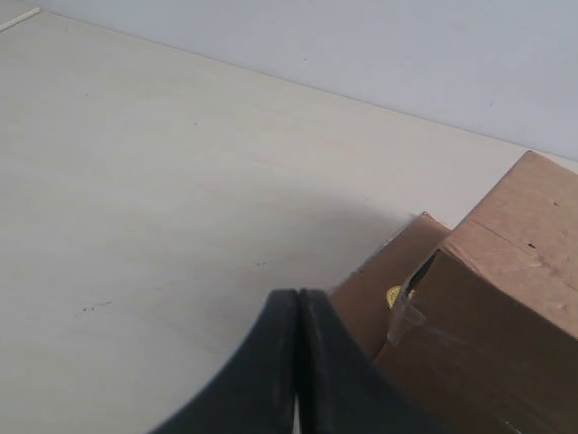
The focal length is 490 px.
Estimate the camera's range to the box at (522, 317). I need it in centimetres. 25.3 centimetres, roughly.
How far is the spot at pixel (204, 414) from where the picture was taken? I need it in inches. It's 2.7 inches away.
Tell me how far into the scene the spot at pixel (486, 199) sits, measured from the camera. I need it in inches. I'd say 12.7 inches.
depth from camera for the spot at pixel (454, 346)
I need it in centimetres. Around 28.3 centimetres.
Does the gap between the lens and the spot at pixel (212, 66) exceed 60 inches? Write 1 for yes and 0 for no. 0
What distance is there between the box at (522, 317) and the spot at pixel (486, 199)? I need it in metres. They're about 0.094 metres apart.
